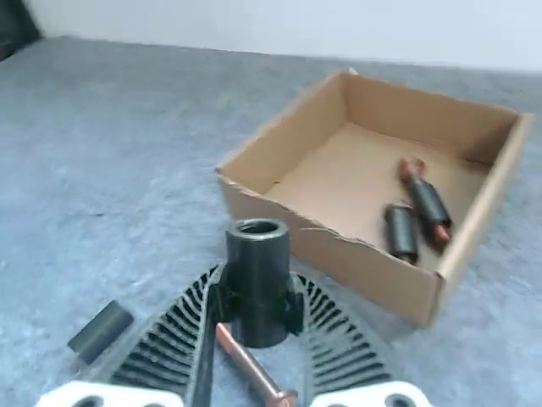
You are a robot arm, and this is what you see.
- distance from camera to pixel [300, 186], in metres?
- 0.302 m
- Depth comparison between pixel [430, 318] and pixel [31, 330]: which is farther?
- Pixel [31, 330]
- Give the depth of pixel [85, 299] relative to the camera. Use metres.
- 0.252 m
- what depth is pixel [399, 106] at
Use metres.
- 0.308 m
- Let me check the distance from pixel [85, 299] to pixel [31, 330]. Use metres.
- 0.035 m
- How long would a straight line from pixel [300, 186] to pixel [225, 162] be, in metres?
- 0.073 m
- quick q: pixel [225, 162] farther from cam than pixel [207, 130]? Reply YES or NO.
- NO
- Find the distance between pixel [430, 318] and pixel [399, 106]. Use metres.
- 0.176 m
